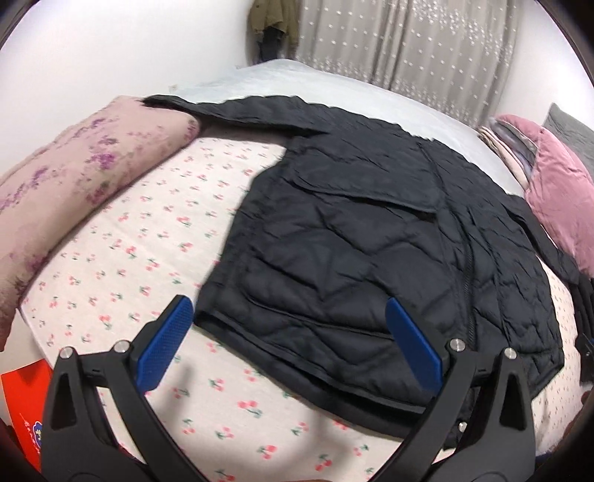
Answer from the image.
lens-to-surface at (211, 382) distance: 142 mm
nearest pick (the surface at (342, 267), the surface at (195, 58)): the surface at (342, 267)
spatial distance the surface at (168, 282) to the surface at (199, 135): 310 mm
camera depth of the surface at (420, 82): 1598 mm
nearer of the surface at (168, 282) and the surface at (199, 135): the surface at (168, 282)
camera depth of the surface at (245, 423): 125 mm
